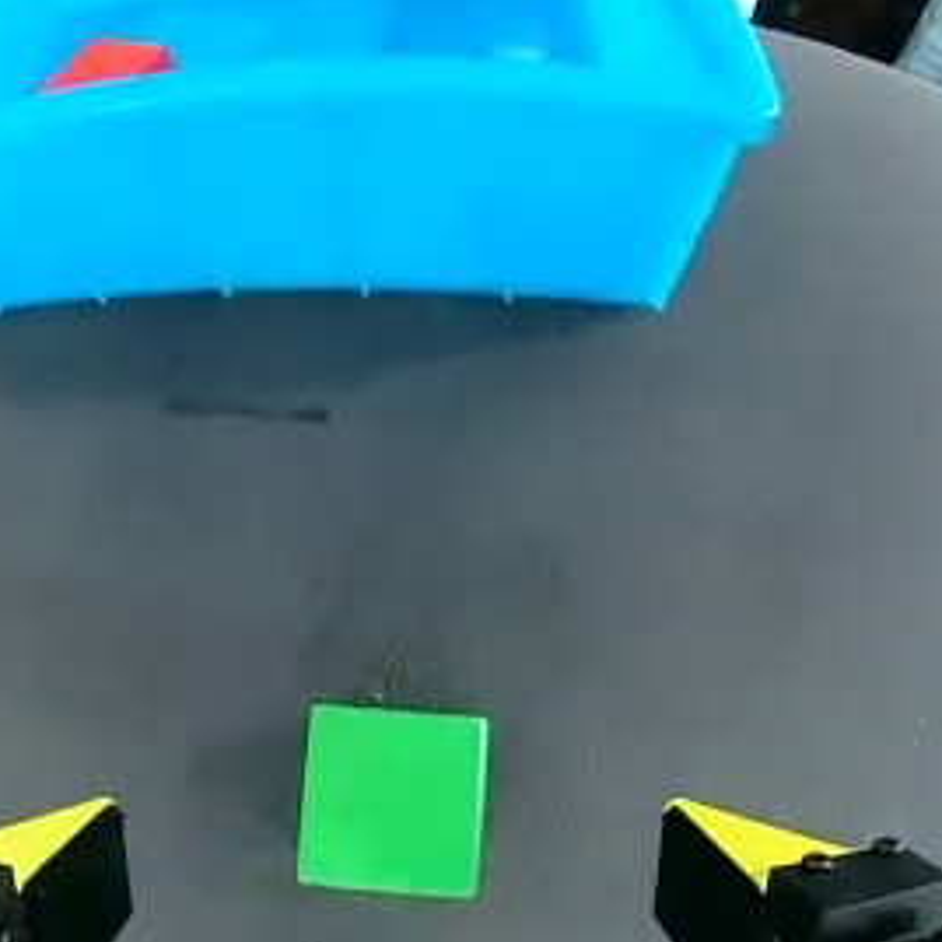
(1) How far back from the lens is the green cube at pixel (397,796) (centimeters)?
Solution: It's 11 centimeters away.
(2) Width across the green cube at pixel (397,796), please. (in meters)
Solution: 0.03 meters
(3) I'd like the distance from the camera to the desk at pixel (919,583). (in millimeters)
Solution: The desk at pixel (919,583) sits about 146 millimeters away.
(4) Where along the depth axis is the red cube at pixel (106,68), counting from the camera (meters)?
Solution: Around 0.16 meters.
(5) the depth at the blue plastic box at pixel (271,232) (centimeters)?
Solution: Roughly 15 centimeters from the viewpoint.
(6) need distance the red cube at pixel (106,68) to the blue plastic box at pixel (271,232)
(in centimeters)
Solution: Around 8 centimeters.
